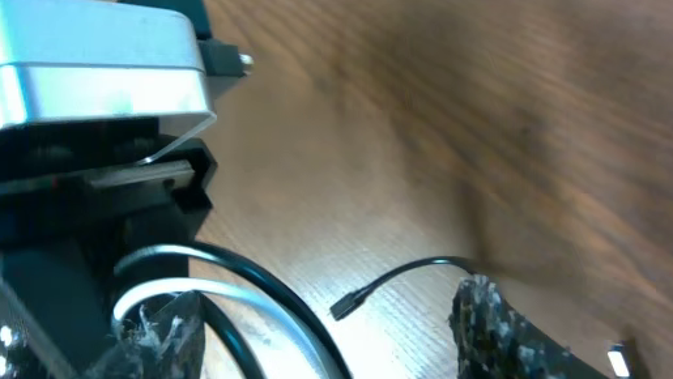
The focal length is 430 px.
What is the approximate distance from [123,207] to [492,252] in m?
0.227

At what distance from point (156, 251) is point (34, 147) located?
0.055 meters

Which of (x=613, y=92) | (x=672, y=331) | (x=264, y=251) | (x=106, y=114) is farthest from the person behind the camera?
(x=264, y=251)

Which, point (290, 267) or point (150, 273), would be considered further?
point (290, 267)

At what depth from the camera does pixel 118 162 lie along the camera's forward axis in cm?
10.1

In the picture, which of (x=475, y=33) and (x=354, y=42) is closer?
(x=475, y=33)

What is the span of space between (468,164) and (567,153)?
0.197ft

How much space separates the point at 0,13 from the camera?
6.6 centimetres

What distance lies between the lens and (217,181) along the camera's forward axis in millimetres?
386

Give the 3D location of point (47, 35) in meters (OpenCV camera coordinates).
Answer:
(-0.049, -0.026, 0.069)

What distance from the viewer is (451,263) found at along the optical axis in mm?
287

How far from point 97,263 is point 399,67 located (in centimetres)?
27.0

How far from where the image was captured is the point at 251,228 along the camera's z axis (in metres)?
0.360

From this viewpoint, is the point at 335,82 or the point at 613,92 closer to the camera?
the point at 613,92

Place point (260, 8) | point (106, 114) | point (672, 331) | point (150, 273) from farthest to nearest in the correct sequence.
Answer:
point (260, 8) > point (672, 331) > point (150, 273) > point (106, 114)

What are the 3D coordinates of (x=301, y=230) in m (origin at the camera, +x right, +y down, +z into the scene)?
(-0.029, 0.033, 0.340)

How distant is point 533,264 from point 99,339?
24.3 centimetres

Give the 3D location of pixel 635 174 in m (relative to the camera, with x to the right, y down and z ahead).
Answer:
(0.175, -0.009, 0.254)

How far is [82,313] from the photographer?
105mm

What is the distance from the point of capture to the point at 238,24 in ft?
1.365

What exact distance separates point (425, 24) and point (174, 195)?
257mm

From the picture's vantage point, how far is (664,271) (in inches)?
9.46

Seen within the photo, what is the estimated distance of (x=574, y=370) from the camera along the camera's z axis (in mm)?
65
